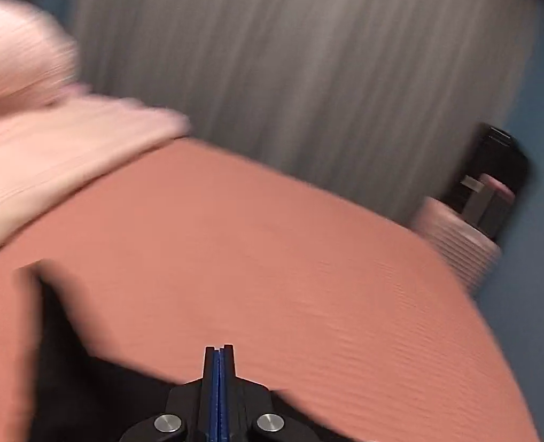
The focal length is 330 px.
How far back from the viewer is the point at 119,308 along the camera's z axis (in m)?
0.351

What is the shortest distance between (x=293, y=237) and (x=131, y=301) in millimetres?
449

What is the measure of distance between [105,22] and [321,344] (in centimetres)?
181.8

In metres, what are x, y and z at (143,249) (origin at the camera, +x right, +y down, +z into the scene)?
(-0.198, 0.041, 0.481)

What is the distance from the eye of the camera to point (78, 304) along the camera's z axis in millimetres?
322

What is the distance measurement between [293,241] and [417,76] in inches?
43.65

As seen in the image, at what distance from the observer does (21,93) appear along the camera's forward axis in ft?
2.076

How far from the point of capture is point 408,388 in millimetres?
431

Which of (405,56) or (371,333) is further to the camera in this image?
(405,56)

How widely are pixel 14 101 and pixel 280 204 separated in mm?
801

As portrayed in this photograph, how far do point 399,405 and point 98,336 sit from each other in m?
0.407

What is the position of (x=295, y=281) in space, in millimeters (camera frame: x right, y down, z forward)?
(42, 106, 579)

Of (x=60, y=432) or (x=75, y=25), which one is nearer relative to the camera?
(x=60, y=432)

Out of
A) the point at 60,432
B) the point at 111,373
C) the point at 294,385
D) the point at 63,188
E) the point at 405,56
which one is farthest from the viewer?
the point at 405,56

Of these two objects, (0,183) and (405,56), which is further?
(405,56)

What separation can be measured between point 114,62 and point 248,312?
5.275ft

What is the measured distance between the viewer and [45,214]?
0.453 m

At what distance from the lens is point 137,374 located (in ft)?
0.862

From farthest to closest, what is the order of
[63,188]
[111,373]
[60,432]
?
[63,188], [111,373], [60,432]

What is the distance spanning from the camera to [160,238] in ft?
1.745

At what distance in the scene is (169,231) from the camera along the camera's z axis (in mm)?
564

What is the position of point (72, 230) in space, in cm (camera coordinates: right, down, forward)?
(-30.8, 0.5, 44.8)

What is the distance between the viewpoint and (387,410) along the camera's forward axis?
14.69 inches
